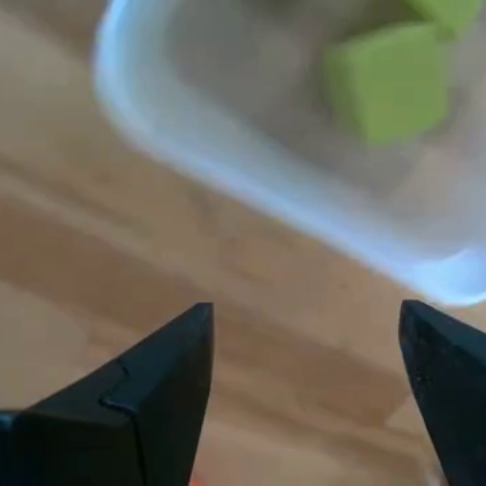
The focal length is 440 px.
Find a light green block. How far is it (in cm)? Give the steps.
Location: (386, 65)
Edge pixels: (328, 95), (444, 74)
Size in the image = sqrt((444 - 328)^2 + (95 - 74)^2) = 118 px
Physical size ≈ 4.1 cm
Distance = focal length * physical size / size in the image = 440 * 4.1 / 118 = 15.3 cm
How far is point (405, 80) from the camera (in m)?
0.153
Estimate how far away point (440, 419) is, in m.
0.085
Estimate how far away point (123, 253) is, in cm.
17.4
